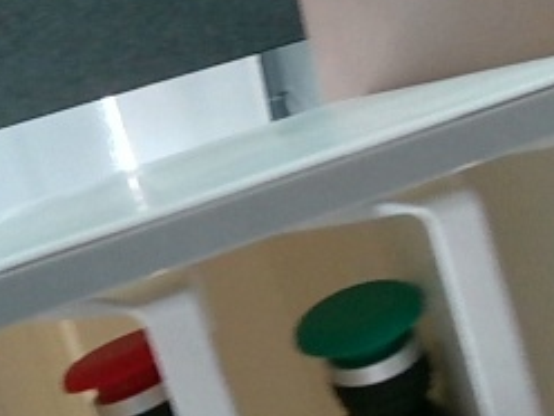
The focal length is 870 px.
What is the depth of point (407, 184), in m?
0.189
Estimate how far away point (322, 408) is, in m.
0.261
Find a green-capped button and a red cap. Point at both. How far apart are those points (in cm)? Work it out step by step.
Green-capped button: at (360, 325), depth ≈ 24.4 cm
Red cap: at (117, 370), depth ≈ 24.3 cm
Offset across the image ≈ 7.0 cm
Depth offset = 24.4 - 24.3 = 0.1 cm
Total distance = √(offset across the image² + depth offset²) = √(7.0² + 0.1²) = 7.0 cm
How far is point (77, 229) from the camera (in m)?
0.199
